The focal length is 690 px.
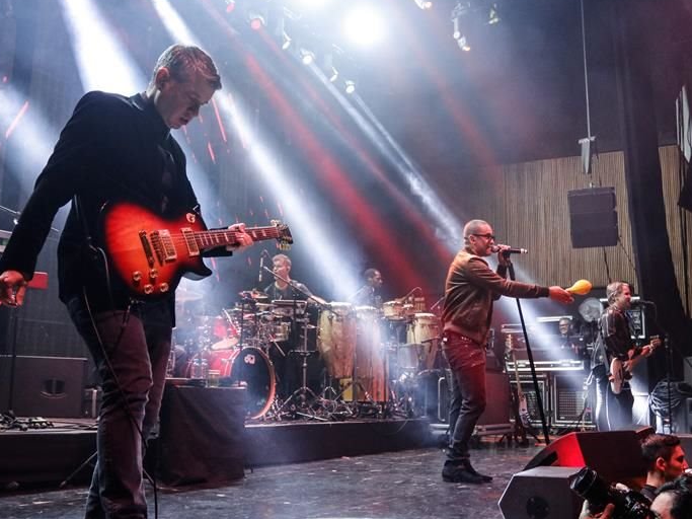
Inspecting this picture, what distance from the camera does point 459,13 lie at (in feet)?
37.5

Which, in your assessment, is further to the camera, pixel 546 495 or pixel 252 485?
pixel 252 485

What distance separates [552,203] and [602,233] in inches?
168

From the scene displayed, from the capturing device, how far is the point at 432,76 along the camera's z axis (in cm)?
1465

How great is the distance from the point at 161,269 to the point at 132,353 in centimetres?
31

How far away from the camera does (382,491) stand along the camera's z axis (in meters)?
4.59

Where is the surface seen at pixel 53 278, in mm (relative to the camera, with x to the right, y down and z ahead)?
(-3775, 243, 8912)

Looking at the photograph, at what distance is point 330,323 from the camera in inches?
363

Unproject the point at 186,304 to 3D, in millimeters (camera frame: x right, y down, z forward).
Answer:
(-1893, 538, 8231)

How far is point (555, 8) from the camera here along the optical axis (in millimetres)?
12536

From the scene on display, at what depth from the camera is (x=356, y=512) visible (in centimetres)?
373

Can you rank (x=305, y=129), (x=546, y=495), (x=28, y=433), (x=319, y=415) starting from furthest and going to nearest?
(x=305, y=129), (x=319, y=415), (x=28, y=433), (x=546, y=495)

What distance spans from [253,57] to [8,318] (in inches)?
270

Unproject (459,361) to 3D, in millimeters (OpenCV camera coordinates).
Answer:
(806, 724, 4919)

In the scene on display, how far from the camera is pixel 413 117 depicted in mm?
15697

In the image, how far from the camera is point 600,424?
789 cm

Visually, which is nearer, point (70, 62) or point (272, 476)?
point (272, 476)

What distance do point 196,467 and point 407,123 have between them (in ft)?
39.6

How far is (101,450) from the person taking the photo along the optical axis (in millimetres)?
2259

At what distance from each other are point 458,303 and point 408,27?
920 cm

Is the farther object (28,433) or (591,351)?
(591,351)

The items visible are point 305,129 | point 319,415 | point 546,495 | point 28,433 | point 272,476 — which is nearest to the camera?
point 546,495

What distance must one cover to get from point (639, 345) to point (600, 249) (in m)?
4.48
